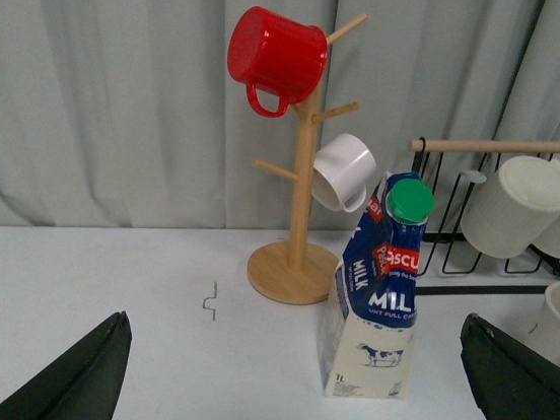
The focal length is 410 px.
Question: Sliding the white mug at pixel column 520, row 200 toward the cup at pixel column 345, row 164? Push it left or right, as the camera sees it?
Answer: left

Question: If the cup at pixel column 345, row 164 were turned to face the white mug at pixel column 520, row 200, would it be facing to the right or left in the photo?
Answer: right

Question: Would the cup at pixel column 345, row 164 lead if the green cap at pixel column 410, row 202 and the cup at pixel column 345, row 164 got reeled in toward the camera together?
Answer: no

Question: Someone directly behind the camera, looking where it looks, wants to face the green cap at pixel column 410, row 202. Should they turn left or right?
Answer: right

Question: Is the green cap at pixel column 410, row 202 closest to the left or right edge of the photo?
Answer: right

